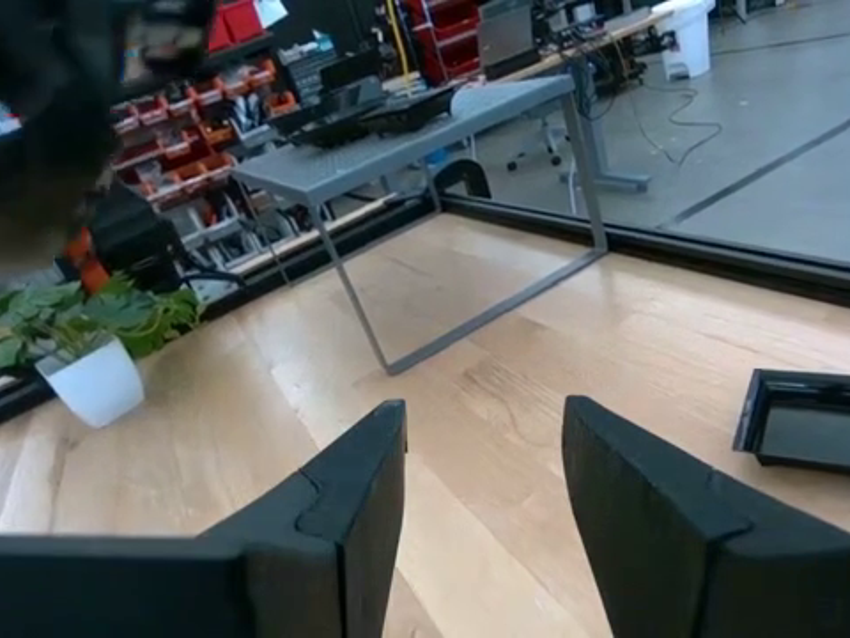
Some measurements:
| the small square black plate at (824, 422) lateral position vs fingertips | right 7.0 in |
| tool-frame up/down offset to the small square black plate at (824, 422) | down 3.2 in |
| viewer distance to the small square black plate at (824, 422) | 10.5 in |
